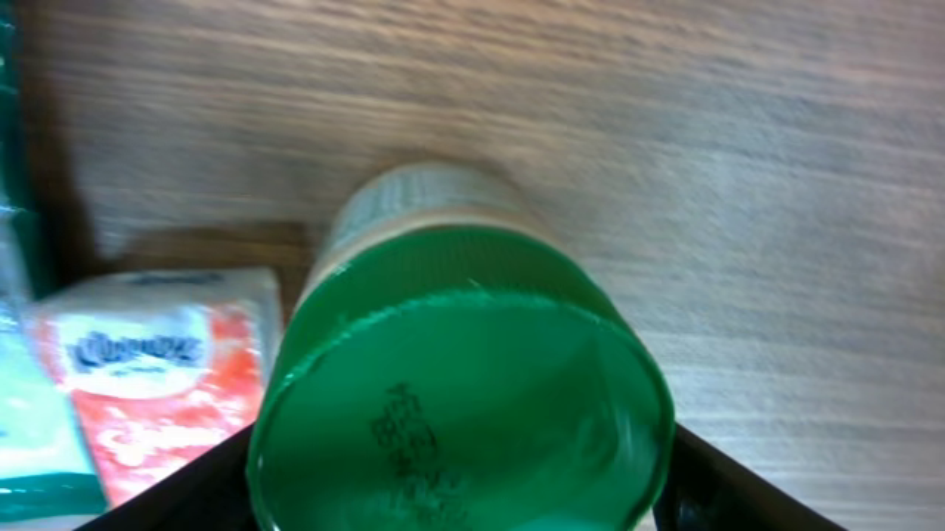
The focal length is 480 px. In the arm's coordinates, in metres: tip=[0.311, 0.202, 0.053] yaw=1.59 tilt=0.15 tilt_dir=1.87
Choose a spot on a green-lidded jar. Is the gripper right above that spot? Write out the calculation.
Green-lidded jar: pixel (467, 413)
Where the gripper would land: (439, 298)
Error right in the picture ≈ -0.003 m
Error up in the picture ≈ 0.025 m (as if seen from straight overhead; perspective puts the point's pixel below the landing spot)
Picture right, in the arm's axes = (cos(yaw), sin(yaw)) = (cos(1.59), sin(1.59)) = (-0.019, 1.000)
Picture up, in the arm's axes = (-sin(yaw), cos(yaw)) = (-1.000, -0.019)
Move = error right × picture right + error up × picture up = -0.003 × (-0.019, 1.000) + 0.025 × (-1.000, -0.019) = (-0.025, -0.003) m
Target = tip + move = (0.311, 0.202) + (-0.025, -0.003) = (0.286, 0.199) m
Distance to move = √((-0.025)² + (-0.003)²) = 0.025 m
Lined up (within 0.02 m)? 0.025 ≥ 0.02, so no
